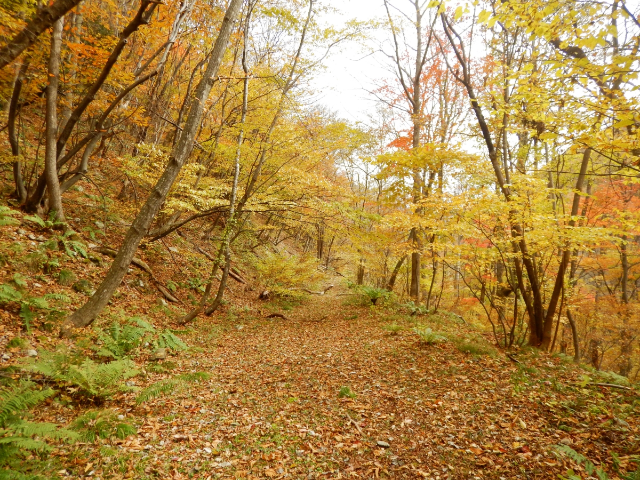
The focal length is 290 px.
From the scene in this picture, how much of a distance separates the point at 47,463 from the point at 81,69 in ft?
32.4

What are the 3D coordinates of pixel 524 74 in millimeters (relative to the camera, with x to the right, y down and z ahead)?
(3323, -2690, 4750)

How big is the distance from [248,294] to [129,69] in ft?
32.8

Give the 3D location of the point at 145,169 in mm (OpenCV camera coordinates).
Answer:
(-5862, -2371, 9812)

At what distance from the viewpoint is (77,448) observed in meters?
3.11

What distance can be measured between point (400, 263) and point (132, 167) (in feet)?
36.9

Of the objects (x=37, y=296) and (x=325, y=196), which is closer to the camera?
(x=37, y=296)

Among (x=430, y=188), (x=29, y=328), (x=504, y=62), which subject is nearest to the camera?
(x=29, y=328)

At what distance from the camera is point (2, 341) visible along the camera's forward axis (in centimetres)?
424

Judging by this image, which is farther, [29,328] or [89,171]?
[89,171]

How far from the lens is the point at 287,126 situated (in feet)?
33.2

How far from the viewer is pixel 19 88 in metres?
6.61

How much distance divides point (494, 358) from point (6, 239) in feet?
34.6

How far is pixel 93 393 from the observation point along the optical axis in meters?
3.89

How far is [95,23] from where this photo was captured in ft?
40.3

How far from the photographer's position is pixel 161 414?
4.18 m

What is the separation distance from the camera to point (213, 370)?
238 inches

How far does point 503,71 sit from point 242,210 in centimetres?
836

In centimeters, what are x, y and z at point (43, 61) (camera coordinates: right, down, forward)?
(-723, -466, 764)

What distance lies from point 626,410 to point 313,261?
11481 mm

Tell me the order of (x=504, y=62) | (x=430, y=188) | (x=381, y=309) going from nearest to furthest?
(x=504, y=62) < (x=430, y=188) < (x=381, y=309)

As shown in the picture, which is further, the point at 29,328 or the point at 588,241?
the point at 588,241

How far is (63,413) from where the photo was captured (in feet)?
11.7
